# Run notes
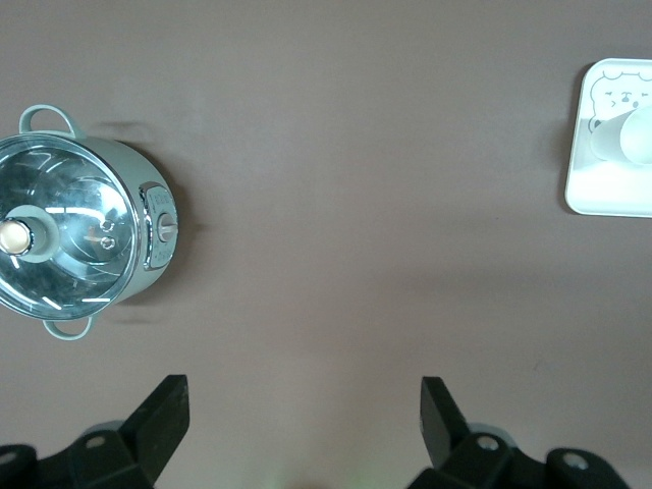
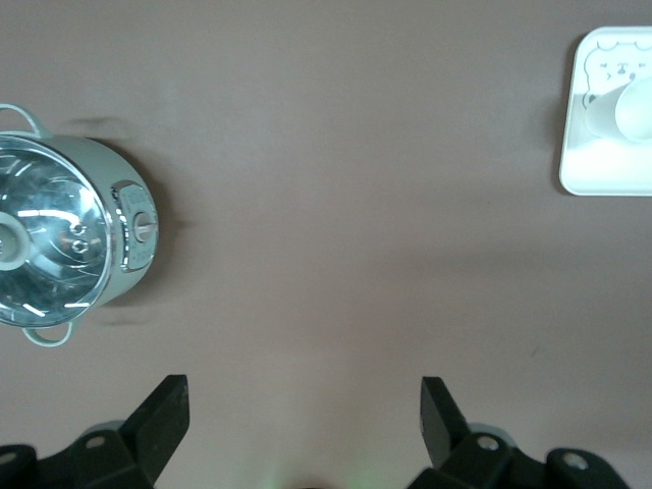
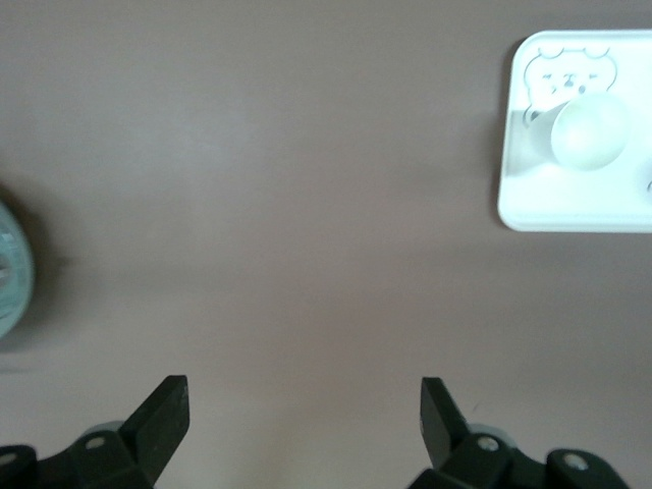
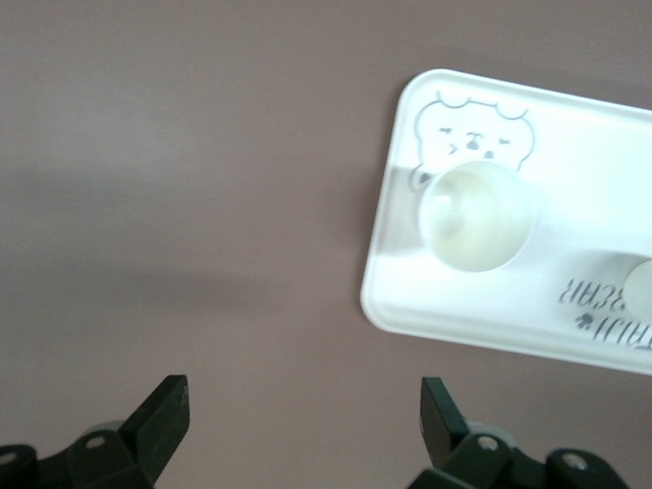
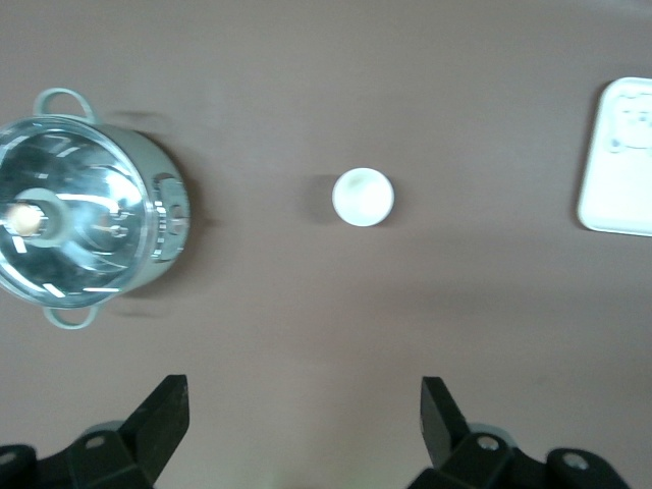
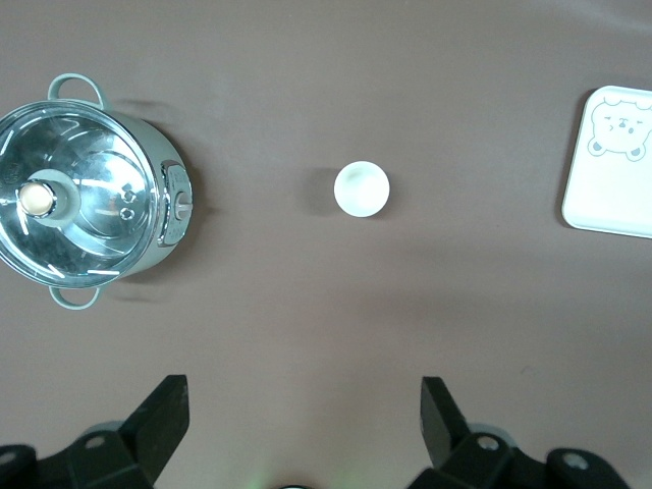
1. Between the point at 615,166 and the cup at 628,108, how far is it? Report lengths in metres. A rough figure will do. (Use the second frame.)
Roughly 0.11 m
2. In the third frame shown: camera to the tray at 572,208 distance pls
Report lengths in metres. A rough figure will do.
Roughly 0.48 m
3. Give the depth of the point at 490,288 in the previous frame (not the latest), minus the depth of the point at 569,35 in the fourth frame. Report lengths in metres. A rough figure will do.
0.30 m
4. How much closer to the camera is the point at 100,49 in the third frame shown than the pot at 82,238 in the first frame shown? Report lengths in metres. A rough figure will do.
0.09 m
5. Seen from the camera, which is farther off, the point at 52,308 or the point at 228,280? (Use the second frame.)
The point at 228,280
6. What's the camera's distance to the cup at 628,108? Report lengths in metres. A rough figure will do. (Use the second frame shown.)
Roughly 0.48 m
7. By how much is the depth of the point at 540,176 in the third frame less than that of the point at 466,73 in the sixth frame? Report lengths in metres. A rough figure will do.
0.14 m
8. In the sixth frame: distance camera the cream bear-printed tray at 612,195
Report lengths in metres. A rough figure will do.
Roughly 0.63 m
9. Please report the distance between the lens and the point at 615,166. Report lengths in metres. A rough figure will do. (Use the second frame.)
Roughly 0.56 m
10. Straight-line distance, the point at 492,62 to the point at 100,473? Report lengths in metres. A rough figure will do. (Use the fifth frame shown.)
Roughly 0.65 m
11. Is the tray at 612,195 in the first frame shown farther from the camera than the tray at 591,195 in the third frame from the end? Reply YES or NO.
YES
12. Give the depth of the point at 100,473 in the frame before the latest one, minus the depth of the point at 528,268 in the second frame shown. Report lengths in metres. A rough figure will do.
-0.51 m
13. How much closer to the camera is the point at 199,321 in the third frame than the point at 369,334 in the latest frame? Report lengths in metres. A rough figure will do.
0.14 m
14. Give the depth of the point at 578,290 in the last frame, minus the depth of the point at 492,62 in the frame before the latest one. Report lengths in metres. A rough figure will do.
0.09 m
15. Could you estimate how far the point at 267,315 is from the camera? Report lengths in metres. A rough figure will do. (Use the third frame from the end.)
Roughly 0.35 m
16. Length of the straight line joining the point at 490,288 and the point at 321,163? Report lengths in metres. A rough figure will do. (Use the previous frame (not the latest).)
Roughly 0.33 m
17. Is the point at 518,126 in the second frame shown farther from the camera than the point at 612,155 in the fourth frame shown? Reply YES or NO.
YES
